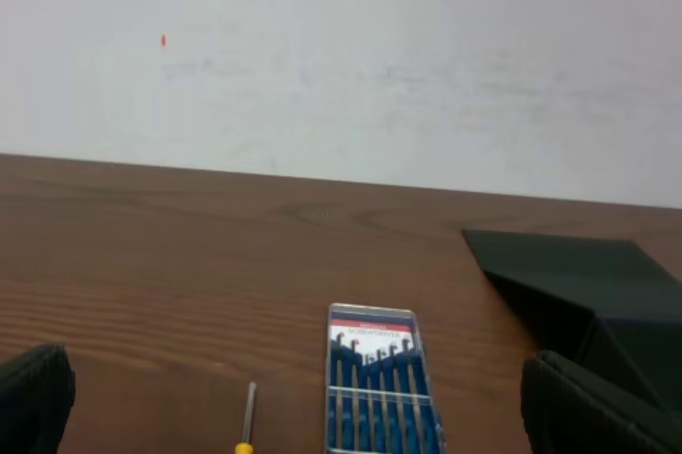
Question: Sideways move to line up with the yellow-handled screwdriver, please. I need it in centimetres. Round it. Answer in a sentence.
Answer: Taken left-right from the claw, the yellow-handled screwdriver is located 3 cm to the left.

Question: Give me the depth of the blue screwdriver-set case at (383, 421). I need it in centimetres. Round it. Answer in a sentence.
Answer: The blue screwdriver-set case appears at a camera distance of 28 cm.

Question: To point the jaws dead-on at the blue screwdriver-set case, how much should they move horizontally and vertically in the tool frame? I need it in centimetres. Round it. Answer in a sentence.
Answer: The planar move that aligns the end effector with the blue screwdriver-set case is 5 cm to the right and 17 cm down.

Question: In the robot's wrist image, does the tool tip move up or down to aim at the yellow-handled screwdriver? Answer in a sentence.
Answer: In the camera picture, the jaws need to travel toward the yellow-handled screwdriver by going down.

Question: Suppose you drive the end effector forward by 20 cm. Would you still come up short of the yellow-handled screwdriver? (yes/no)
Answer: No

